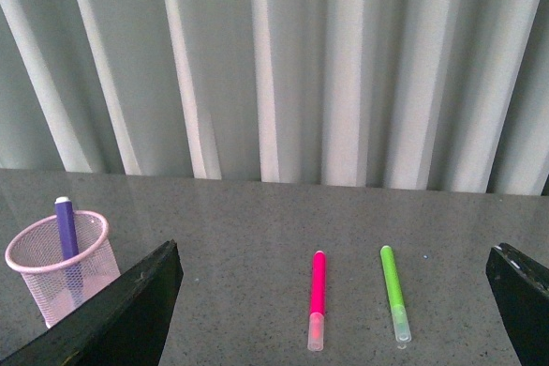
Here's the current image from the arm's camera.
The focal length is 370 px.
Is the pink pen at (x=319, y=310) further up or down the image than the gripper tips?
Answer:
In the image, the pink pen at (x=319, y=310) appears further down.
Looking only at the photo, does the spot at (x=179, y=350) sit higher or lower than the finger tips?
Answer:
The spot at (x=179, y=350) is lower in the photo.
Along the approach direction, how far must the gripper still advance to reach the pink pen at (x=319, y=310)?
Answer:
The pink pen at (x=319, y=310): 199 mm.
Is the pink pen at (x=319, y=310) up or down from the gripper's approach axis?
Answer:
It's down.
